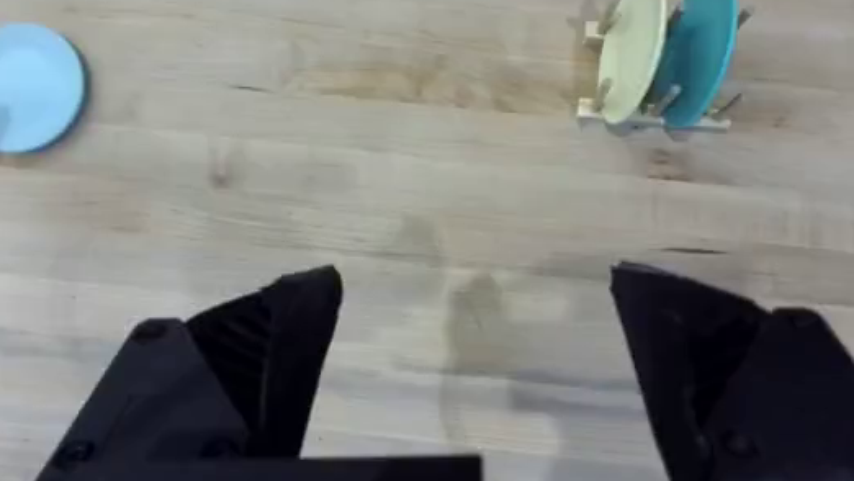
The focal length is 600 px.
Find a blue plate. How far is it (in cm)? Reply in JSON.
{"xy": [18, 74], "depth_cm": 52.2}
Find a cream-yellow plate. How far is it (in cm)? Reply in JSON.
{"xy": [633, 41], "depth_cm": 44.5}
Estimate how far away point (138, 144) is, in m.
0.518
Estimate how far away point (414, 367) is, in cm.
49.7
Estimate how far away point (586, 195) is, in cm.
50.7
